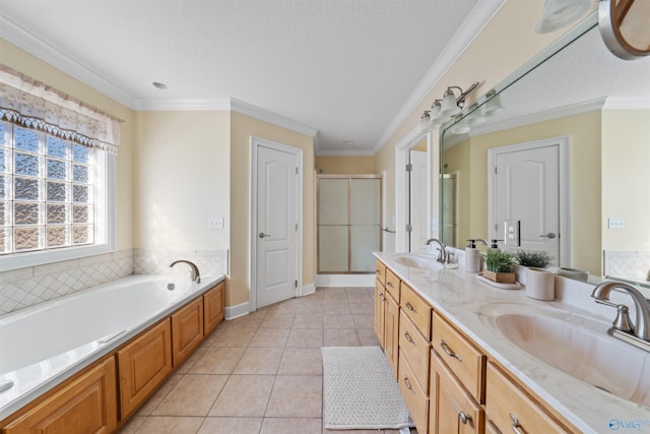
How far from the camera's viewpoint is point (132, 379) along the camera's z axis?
1.36m

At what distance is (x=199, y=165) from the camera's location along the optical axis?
8.48 feet

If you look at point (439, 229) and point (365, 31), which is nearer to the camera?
point (365, 31)

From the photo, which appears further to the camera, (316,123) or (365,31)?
(316,123)

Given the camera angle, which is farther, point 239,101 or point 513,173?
point 239,101

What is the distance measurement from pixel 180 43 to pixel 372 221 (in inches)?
128

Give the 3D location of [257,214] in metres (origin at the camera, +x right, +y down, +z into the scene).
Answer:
(-0.82, -0.02, 2.83)

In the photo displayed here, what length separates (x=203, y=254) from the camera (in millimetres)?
2586

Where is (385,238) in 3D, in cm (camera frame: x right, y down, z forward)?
(97, 34, 376)

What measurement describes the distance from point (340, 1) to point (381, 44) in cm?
44

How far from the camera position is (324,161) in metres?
4.55

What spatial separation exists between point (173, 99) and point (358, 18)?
2109mm

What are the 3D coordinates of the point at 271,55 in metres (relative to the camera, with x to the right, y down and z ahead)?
(-0.41, -1.24, 1.79)

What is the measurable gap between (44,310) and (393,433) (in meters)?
2.40

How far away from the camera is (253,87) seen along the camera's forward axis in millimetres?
2285

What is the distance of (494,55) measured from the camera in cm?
134

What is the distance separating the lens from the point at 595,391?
480 mm

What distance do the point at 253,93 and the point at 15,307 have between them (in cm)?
244

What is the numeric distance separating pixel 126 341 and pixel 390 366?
1702 millimetres

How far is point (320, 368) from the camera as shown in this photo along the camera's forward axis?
181 cm

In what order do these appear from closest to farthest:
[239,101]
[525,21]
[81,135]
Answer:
1. [525,21]
2. [81,135]
3. [239,101]

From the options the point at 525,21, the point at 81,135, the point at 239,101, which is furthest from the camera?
the point at 239,101

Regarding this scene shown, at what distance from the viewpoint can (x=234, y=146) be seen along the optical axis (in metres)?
2.63
